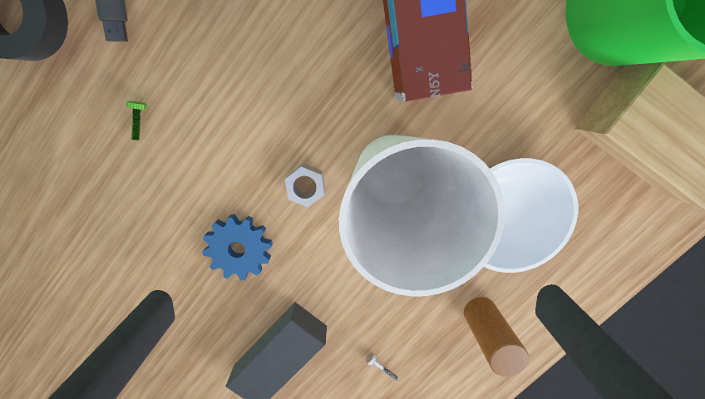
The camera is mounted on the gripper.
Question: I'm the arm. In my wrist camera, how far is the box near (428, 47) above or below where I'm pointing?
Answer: Around 82 millimeters up, I think.

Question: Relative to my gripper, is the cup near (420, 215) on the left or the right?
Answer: Right, I think.

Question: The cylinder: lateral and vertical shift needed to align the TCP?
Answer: I'd say 98 millimeters right and 104 millimeters down.

